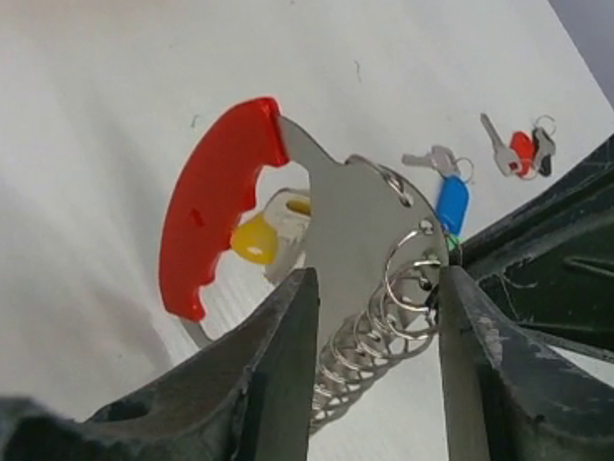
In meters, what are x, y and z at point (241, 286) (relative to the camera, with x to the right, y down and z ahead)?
(-0.029, 0.025, 0.301)

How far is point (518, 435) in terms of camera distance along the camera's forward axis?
0.211ft

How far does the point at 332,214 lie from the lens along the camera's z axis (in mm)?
174

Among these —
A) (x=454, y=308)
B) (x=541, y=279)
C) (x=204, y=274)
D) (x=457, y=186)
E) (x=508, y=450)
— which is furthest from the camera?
(x=457, y=186)

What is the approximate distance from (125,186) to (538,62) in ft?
1.45

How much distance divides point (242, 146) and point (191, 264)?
53 mm

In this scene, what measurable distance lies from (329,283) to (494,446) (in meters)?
0.11

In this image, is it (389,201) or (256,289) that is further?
(256,289)

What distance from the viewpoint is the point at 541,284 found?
0.16m

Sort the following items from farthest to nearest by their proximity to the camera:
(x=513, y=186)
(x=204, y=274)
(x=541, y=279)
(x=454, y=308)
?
(x=513, y=186)
(x=204, y=274)
(x=541, y=279)
(x=454, y=308)

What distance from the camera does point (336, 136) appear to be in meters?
0.38

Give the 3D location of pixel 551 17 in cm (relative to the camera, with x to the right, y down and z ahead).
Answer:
(25.6, -22.4, 64.8)

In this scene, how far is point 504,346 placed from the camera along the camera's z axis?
9.4 cm

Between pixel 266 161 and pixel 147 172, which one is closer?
pixel 266 161

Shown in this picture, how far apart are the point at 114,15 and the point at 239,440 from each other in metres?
0.29

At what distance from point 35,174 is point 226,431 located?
0.728 feet

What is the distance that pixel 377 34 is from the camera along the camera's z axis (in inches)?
17.41

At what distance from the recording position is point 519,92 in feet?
1.77

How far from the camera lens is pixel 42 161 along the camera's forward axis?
268 millimetres

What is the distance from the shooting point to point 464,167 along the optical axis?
44.4cm

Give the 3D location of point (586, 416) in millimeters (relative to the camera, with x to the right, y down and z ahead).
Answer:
(29, 20, 67)

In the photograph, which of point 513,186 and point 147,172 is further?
point 513,186

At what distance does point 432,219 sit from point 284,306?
59 mm
